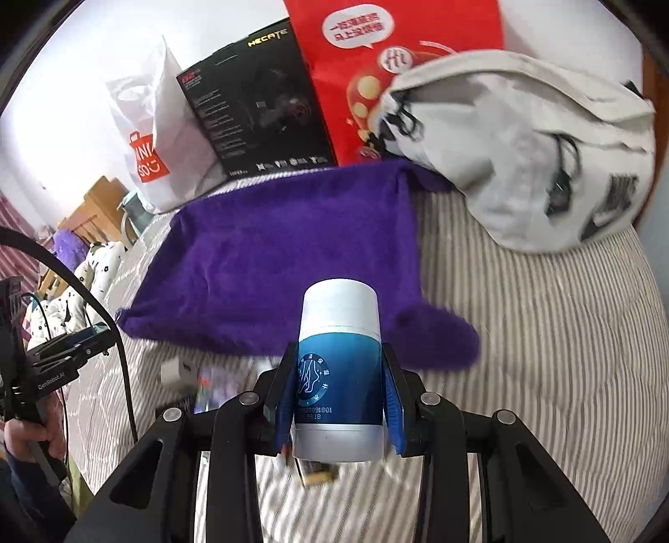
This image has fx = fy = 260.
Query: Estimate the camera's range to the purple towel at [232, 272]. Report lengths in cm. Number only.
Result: 27.5
